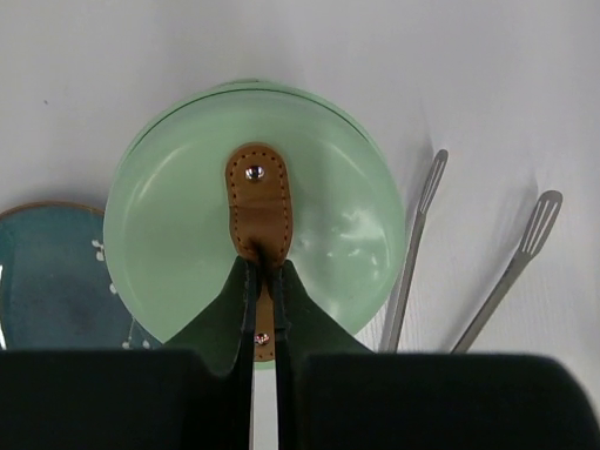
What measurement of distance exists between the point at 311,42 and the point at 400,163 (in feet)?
0.42

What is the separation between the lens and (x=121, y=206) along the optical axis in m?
0.15

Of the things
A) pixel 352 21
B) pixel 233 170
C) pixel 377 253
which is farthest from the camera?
pixel 352 21

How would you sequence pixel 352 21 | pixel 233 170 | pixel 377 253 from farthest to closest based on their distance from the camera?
pixel 352 21 > pixel 377 253 > pixel 233 170

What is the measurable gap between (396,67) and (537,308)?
0.24m

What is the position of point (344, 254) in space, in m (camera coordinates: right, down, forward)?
(0.015, 0.010, 0.157)

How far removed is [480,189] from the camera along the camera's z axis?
1.280 ft

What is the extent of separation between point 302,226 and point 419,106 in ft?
0.90

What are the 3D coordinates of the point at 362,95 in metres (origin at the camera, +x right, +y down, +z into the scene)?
(0.052, -0.109, 0.384)

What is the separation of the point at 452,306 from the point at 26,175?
39.2 centimetres

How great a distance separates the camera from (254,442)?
0.206 feet

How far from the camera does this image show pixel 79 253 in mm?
387

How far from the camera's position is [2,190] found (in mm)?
395

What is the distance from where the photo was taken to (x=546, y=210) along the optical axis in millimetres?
391

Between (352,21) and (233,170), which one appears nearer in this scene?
(233,170)

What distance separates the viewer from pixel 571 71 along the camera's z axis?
1.247 feet

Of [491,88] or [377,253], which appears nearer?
[377,253]

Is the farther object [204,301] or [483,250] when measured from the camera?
[483,250]

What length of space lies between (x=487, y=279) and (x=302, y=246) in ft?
0.96

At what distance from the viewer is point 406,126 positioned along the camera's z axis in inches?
15.20

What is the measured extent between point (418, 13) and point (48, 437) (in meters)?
0.41

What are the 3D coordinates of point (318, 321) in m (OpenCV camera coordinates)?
(0.004, 0.019, 0.093)

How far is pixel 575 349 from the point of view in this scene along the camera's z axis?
1.319 ft
